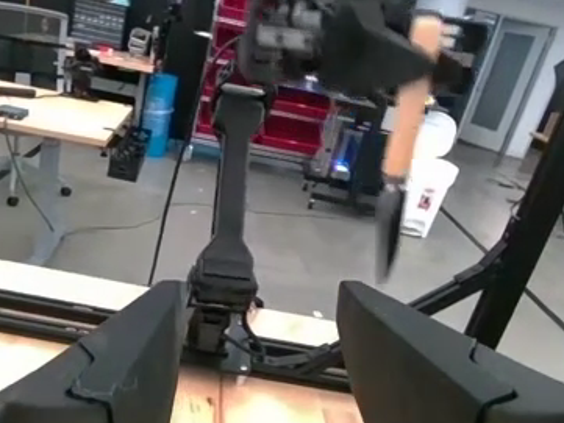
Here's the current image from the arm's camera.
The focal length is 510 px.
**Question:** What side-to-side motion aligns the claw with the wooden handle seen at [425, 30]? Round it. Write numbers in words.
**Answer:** right by eleven centimetres

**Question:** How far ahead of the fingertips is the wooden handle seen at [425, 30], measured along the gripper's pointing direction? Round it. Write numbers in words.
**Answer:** twenty-two centimetres

